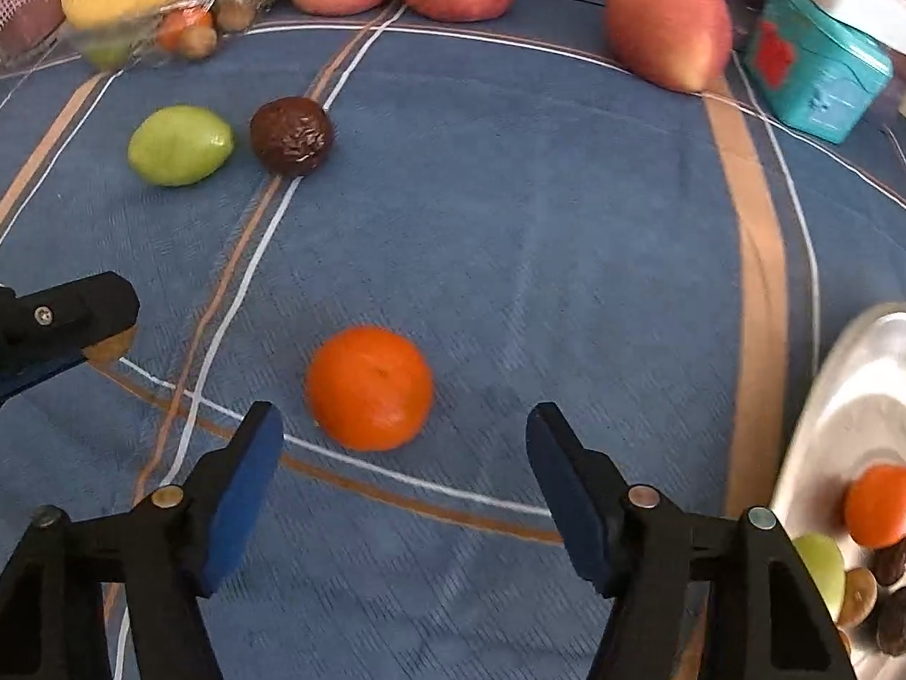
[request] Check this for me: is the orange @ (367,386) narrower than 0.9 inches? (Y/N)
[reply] N.
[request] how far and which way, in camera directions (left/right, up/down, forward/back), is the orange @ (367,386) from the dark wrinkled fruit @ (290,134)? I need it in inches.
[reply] right: 1.4, then down: 3.5, then back: 2.0
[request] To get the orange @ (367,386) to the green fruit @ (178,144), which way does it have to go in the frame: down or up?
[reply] up
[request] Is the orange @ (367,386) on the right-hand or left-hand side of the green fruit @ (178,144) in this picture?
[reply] right
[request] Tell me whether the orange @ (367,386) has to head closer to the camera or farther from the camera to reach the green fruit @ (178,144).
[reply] farther
